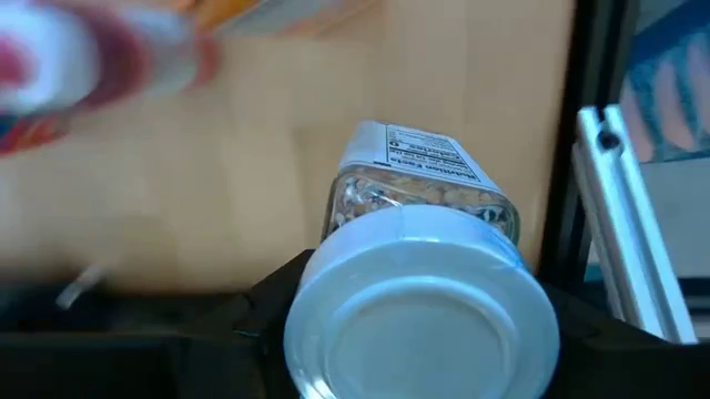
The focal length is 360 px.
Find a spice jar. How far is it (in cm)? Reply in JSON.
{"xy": [407, 166], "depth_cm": 8.8}
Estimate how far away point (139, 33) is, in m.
0.131
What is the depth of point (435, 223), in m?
0.063
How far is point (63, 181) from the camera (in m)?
0.224
